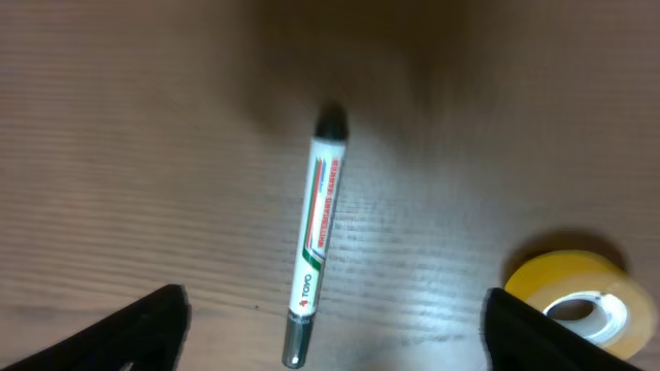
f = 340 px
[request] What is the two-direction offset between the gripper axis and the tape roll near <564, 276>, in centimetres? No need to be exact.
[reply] right 10 / down 3
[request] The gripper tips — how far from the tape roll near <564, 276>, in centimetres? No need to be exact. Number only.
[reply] 11
